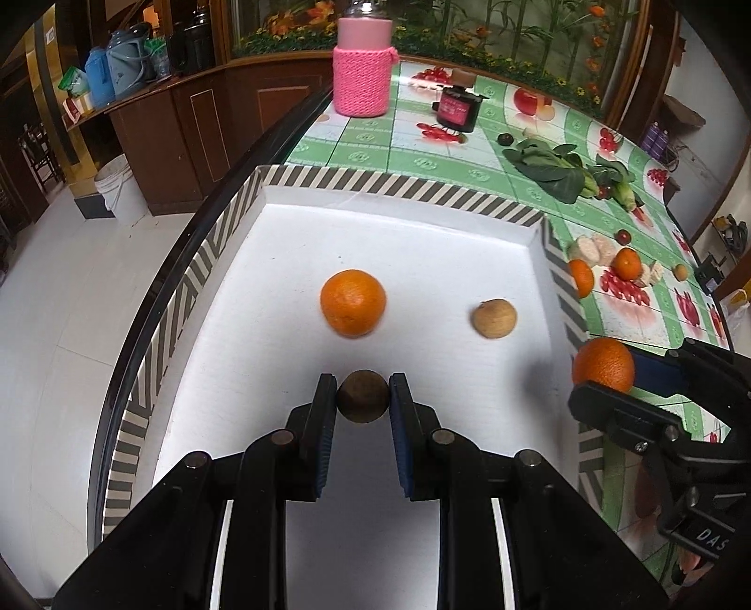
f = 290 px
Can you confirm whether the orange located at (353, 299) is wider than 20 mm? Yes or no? Yes.
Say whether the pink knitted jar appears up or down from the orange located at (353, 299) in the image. up
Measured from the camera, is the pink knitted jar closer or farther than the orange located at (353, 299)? farther
